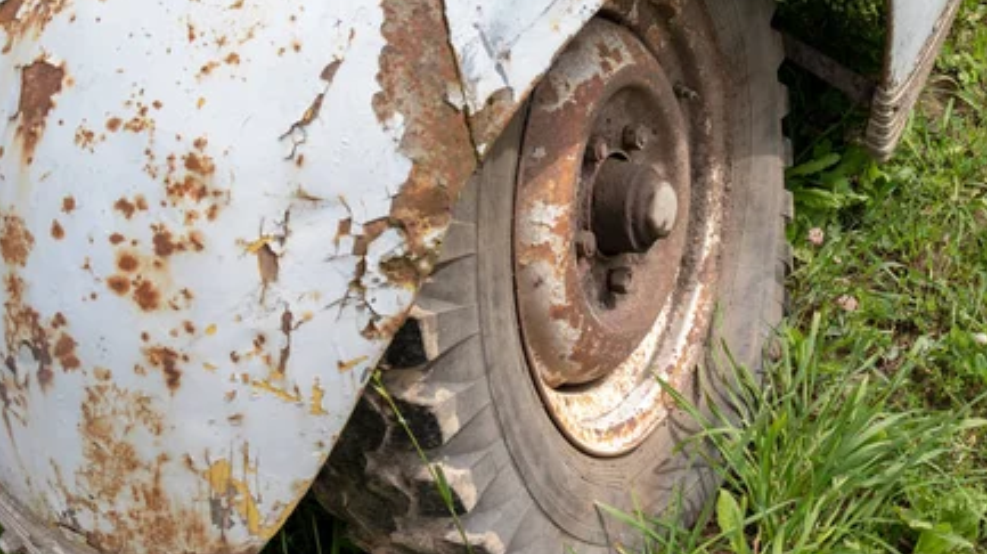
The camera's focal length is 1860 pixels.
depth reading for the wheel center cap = 6 feet.
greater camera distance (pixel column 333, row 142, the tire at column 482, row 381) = The tire at column 482, row 381.
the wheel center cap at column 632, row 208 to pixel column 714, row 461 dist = 1 foot.
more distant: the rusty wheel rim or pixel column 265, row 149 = The rusty wheel rim.
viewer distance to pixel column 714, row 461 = 6 feet.
